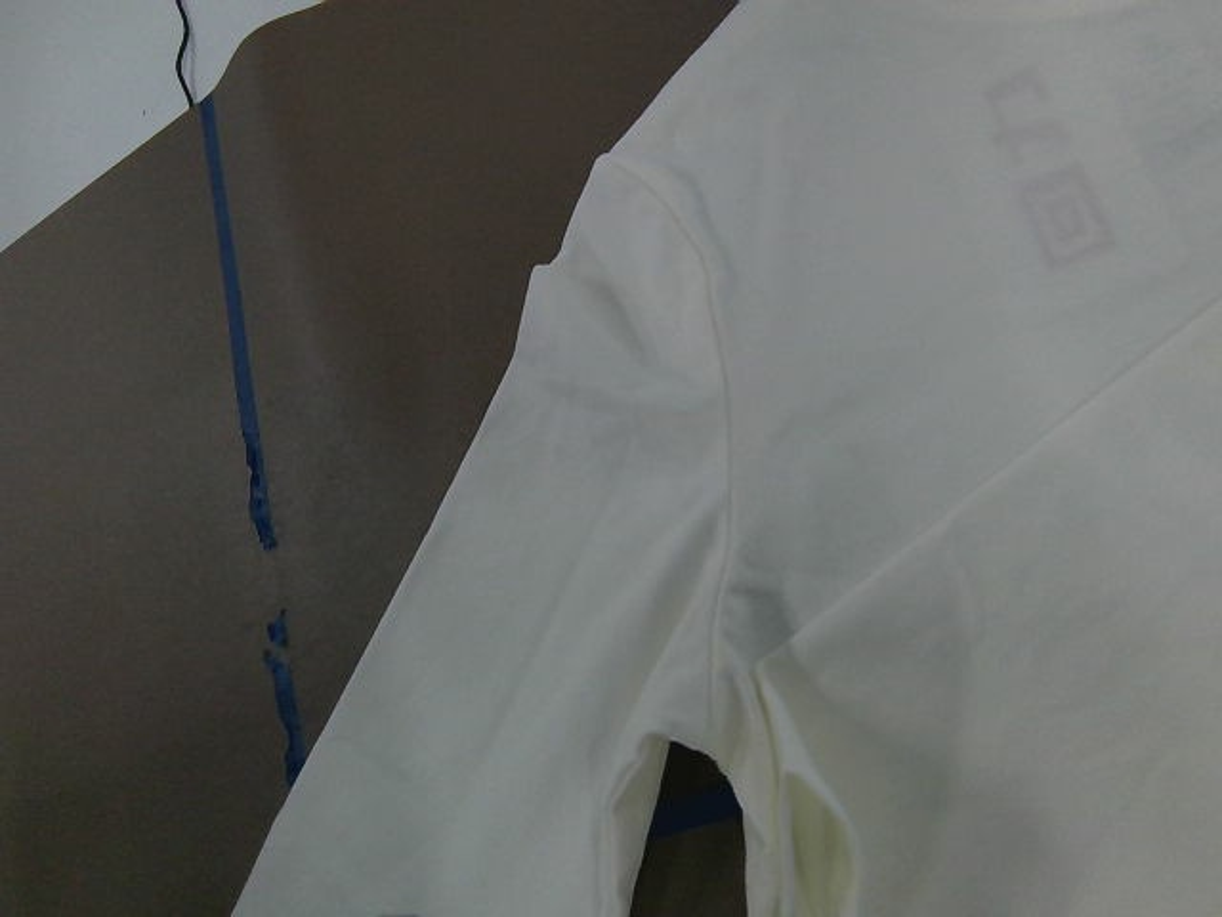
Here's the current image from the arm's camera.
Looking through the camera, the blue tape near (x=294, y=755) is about 0.347 m away.
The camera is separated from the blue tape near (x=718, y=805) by 0.269 m.
